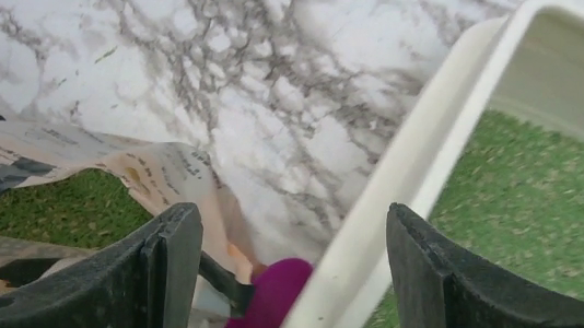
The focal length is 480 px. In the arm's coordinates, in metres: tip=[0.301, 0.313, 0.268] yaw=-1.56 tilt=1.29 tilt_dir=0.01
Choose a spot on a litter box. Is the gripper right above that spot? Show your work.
Litter box: pixel (552, 66)
Where the gripper would land: (300, 290)
Error right in the image ≈ 0.199 m
Error up in the image ≈ 0.169 m
Image right, in the arm's axes = (cos(yaw), sin(yaw)) = (cos(-1.56), sin(-1.56)) = (0.011, -1.000)
Image up, in the arm's axes = (-sin(yaw), cos(yaw)) = (1.000, 0.011)
Move = error right × image right + error up × image up = 0.199 × (0.011, -1.000) + 0.169 × (1.000, 0.011) = (0.171, -0.197) m
Target = tip + move = (0.301, 0.313) + (0.171, -0.197) = (0.472, 0.116) m
Length of the move = √(0.171² + (-0.197)²) = 0.261 m
Lined up (within 0.02 m)? 0.261 ≥ 0.02, so no
